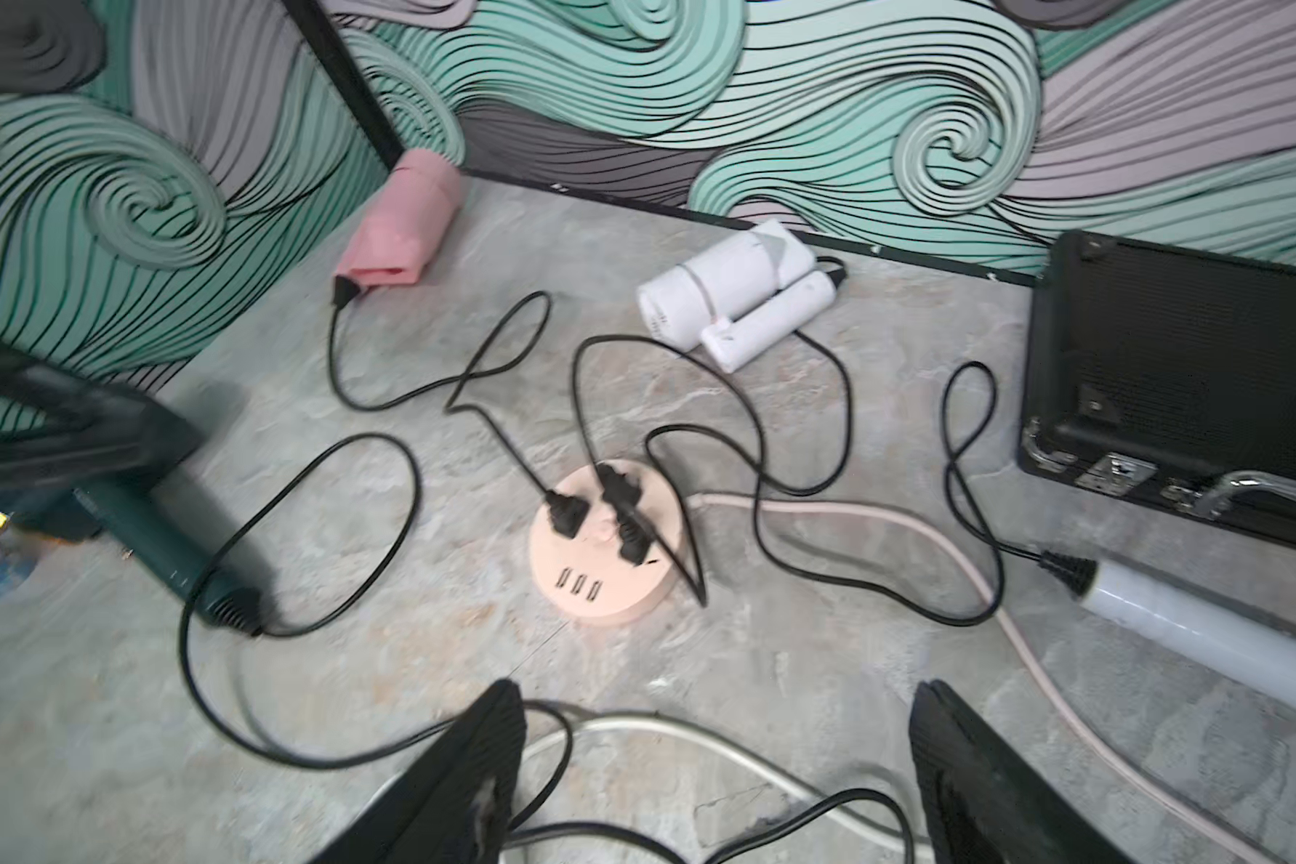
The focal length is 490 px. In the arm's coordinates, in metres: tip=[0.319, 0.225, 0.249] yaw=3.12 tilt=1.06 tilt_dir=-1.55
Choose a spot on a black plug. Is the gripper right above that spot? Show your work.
Black plug: at (569, 510)
Where the gripper would land: (739, 763)
Error right in the image ≈ -0.111 m
Error up in the image ≈ 0.134 m
Image right, in the arm's axes = (cos(yaw), sin(yaw)) = (cos(3.12), sin(3.12)) = (-1.000, 0.022)
Image up, in the arm's axes = (-sin(yaw), cos(yaw)) = (-0.022, -1.000)
Move = error right × image right + error up × image up = -0.111 × (-1.000, 0.022) + 0.134 × (-0.022, -1.000) = (0.108, -0.136) m
Goal = tip + move = (0.319, 0.225) + (0.108, -0.136) = (0.427, 0.089) m
Length of the move = √(0.108² + (-0.136)²) = 0.174 m
Lined up (within 0.02 m)? 0.174 ≥ 0.02, so no
